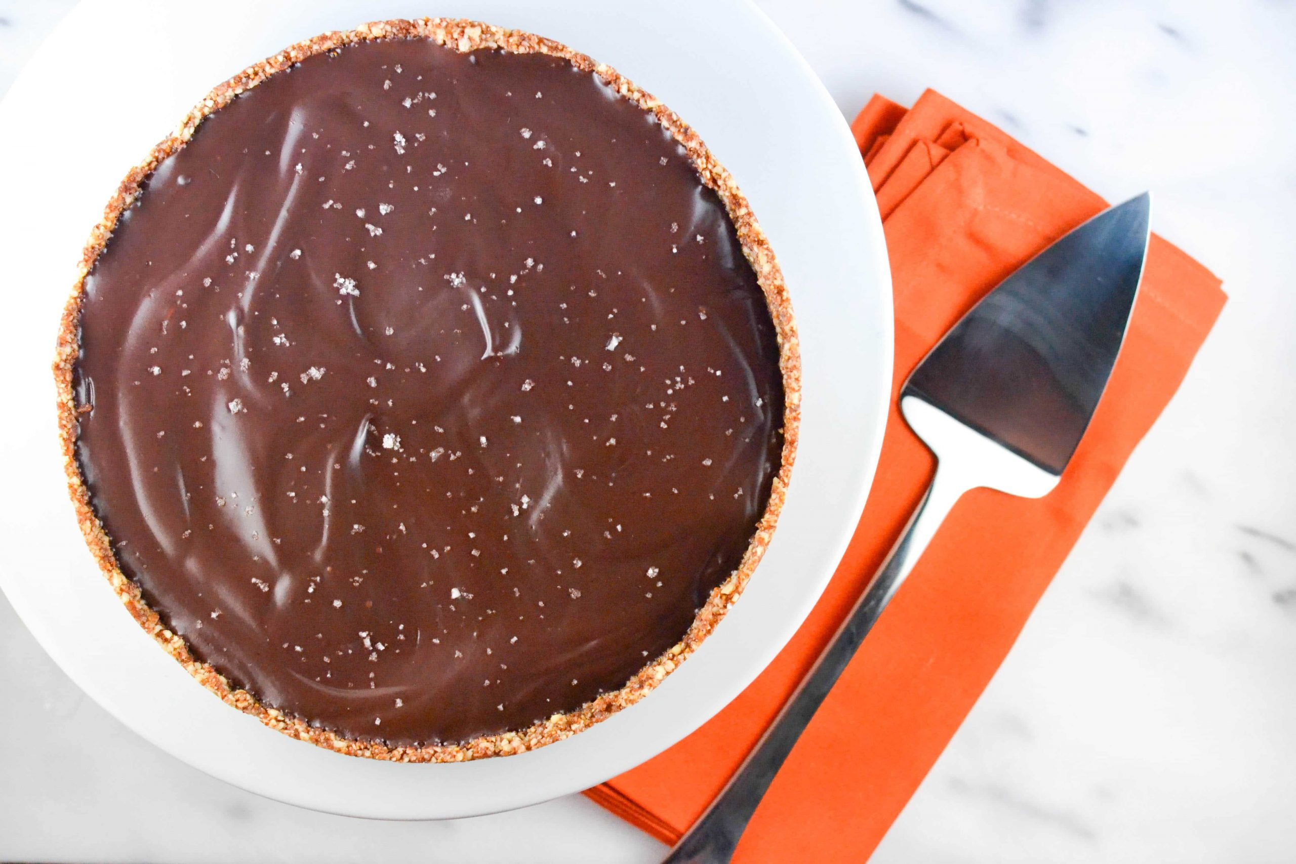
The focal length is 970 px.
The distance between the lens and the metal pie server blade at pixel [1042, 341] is thirty-five centimetres.
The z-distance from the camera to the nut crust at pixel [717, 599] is thirty-one centimetres.
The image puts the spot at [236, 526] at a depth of thirty-one centimetres.
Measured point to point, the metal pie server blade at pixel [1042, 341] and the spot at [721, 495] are thirteen centimetres apart.
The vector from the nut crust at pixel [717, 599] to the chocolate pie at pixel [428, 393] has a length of eleven centimetres.
